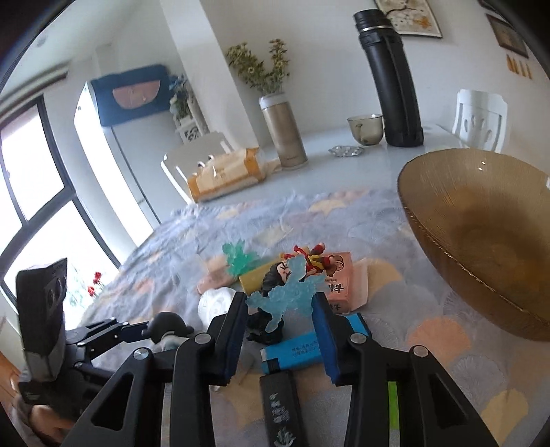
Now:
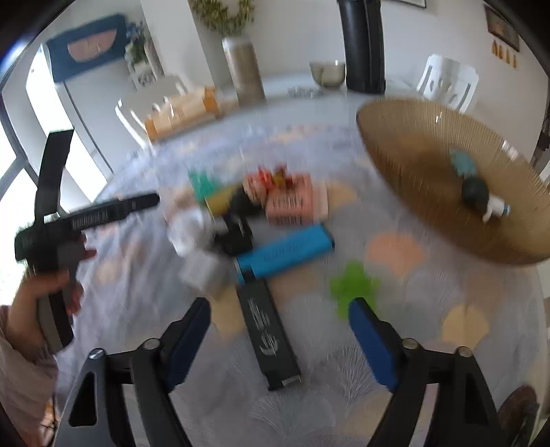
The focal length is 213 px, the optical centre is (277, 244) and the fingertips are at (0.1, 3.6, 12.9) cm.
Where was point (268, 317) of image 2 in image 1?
[288, 413]
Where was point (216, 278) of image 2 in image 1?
[240, 365]
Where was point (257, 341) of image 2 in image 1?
[272, 435]
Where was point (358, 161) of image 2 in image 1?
[402, 231]
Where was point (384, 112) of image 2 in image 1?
[426, 169]
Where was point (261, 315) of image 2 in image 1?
[280, 410]
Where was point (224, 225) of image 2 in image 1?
[254, 307]
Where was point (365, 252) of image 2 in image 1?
[405, 342]
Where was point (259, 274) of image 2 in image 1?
[285, 366]
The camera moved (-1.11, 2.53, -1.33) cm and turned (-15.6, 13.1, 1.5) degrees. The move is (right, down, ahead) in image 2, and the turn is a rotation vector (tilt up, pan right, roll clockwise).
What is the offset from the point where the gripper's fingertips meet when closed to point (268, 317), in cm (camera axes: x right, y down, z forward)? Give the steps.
Same point in image 1: (288, 413)
Lens distortion: too large to triangulate
Depth by eye ≈ 14.0 cm
Right of the camera ≈ -0.6 cm
Down from the camera ≈ 5.0 cm
Offset = (right, down, depth) - fingertips = (-0.6, 5.0, 14.0) - (0.1, 3.6, 12.9) = (-0.7, 1.4, 1.1) cm
If I closed now, would that point be between the fingertips? maybe
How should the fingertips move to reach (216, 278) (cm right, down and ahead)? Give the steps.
Same point in image 1: (240, 365)
Lens distortion: too large to triangulate
Depth by eye ≈ 16.0 cm
Right of the camera ≈ -4.7 cm
Down from the camera ≈ 2.7 cm
Offset = (right, down, depth) - fingertips = (-4.7, 2.7, 16.0) - (0.1, 3.6, 12.9) = (-4.8, -0.9, 3.1) cm
If I closed now, would that point be between the fingertips? no
